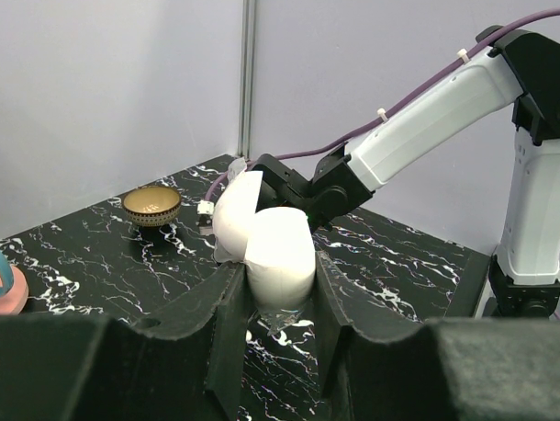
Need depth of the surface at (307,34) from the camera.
85.9 centimetres
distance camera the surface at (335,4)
79.3 centimetres
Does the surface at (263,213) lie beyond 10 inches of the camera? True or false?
false
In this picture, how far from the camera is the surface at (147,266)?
62.6 centimetres
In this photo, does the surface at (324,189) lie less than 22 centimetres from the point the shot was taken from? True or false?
false
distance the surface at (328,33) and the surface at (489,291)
64.9 centimetres
